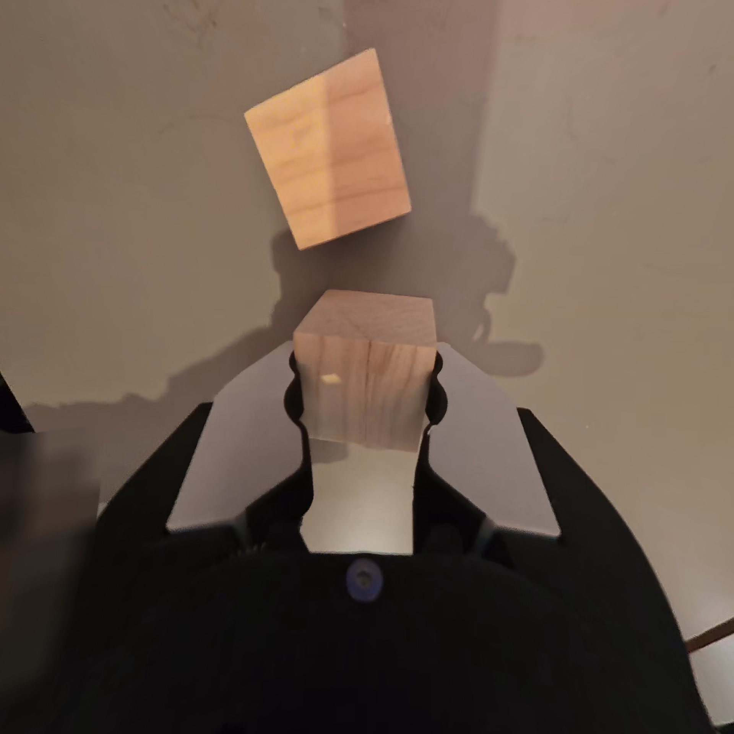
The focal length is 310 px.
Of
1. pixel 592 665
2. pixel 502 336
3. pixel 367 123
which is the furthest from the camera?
pixel 502 336

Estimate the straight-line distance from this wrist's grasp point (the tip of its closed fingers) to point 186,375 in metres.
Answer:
0.121

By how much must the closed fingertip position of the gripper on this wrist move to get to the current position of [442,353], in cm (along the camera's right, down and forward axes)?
(2.8, 0.4, -2.6)

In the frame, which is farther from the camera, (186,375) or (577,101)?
(186,375)

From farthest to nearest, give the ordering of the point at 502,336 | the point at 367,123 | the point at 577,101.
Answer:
the point at 502,336
the point at 577,101
the point at 367,123

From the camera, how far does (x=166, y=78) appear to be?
0.115 m

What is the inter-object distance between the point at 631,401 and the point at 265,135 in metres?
0.203

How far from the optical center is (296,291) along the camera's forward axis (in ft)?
0.501

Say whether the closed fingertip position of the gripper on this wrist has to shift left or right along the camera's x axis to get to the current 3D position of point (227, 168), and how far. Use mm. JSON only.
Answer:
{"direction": "left", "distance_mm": 58}

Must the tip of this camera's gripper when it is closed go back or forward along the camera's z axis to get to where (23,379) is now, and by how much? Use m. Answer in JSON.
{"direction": "forward", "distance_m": 0.064}

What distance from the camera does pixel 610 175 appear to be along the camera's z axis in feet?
0.374

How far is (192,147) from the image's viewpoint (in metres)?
0.125

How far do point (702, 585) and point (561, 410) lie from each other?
0.219 m

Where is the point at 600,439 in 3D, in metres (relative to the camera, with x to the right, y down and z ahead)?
(0.135, 0.042, 0.177)

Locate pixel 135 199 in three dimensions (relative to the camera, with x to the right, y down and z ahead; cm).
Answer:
(-10.4, -7.5, 13.8)

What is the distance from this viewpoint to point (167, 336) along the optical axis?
0.576 ft

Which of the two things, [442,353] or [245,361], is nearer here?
[442,353]

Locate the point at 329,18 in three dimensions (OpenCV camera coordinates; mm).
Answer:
(-12, -115, 101)

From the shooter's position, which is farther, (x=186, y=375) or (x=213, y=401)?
(x=186, y=375)

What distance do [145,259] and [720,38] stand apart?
22.9 cm

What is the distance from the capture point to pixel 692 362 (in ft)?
0.482

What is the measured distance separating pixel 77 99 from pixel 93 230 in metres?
0.051

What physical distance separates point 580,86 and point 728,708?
2.091 feet

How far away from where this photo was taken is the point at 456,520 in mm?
71

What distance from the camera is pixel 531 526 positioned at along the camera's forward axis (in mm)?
61

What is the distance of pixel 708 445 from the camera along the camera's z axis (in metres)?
0.170

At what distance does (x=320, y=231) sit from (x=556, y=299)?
0.359 ft
